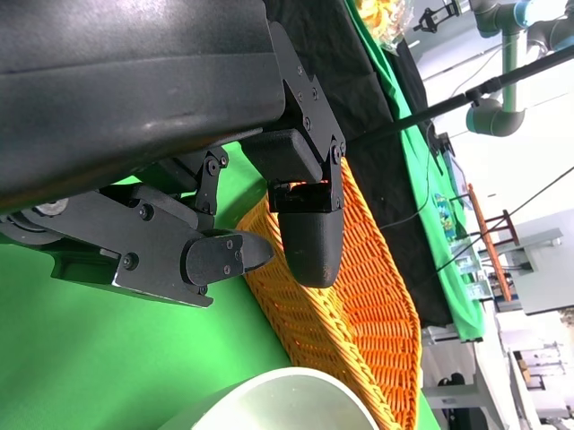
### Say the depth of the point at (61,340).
~0.193 m

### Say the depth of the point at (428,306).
~1.019 m

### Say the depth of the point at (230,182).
~0.356 m

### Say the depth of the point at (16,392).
~0.171 m

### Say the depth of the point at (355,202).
~0.429 m

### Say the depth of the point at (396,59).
~1.006 m

